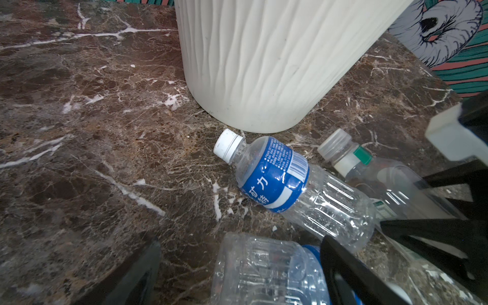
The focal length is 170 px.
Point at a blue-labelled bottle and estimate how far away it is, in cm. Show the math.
Position in the image: (293, 187)
Opposite edges: (217, 140), (371, 235)
Size in pixels = sqrt((371 - 217)^2 + (235 - 140)^2) = 181 px
Actual size ≈ 16.0 cm
Depth = focal length * actual size / size in pixels = 170 * 16.0 / 181 = 15.0 cm
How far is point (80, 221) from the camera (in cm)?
15.4
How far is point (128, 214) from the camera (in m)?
0.165
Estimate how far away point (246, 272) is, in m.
0.117
